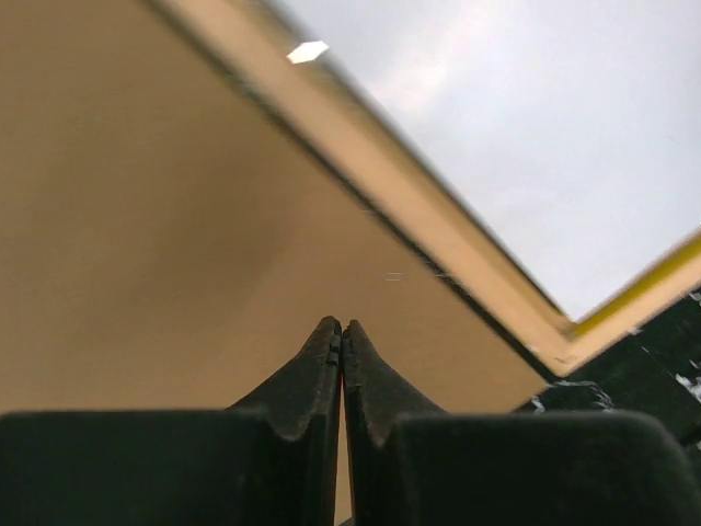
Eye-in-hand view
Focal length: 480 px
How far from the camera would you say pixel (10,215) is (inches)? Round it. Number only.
7

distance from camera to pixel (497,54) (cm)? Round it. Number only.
17

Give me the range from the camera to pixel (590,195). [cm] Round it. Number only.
20

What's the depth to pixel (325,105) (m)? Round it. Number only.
0.17

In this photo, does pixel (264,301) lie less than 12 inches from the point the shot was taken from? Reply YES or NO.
YES.

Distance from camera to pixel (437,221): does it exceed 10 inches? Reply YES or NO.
NO.

